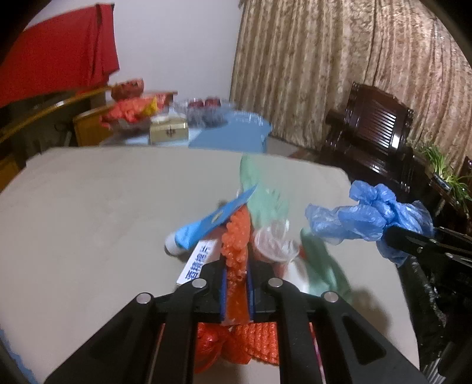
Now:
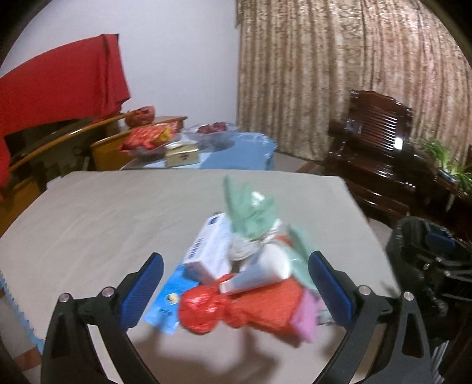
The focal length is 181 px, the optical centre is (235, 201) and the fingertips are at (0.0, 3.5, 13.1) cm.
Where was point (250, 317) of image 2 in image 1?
[254, 353]
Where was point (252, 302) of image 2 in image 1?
[255, 334]
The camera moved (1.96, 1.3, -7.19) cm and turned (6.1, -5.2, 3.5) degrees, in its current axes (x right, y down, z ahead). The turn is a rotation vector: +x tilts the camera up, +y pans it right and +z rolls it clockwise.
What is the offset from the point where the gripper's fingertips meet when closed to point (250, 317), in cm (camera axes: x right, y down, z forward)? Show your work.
Same point in image 1: (254, 353)
Lens distortion: too large to triangulate
Depth by eye: about 18.1 cm
Right of the camera: about 1.7 cm
Down from the camera: about 13.7 cm
From the fingertips = (right, down, depth) - fingertips = (1.7, 13.7, 18.1) - (0.0, 3.5, 13.1) = (1.7, 10.2, 5.0) cm
Between the fingers? no
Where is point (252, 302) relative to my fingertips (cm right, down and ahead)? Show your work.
Same point in image 1: (255, 334)
Lens distortion: too large to triangulate
Depth by eye: about 19.5 cm
Right of the camera: about 2.1 cm
Down from the camera: about 12.3 cm
From the fingertips = (right, down, depth) - fingertips = (2.1, 12.3, 19.5) - (0.0, 3.5, 13.1) = (2.1, 8.8, 6.4) cm
Between the fingers? no
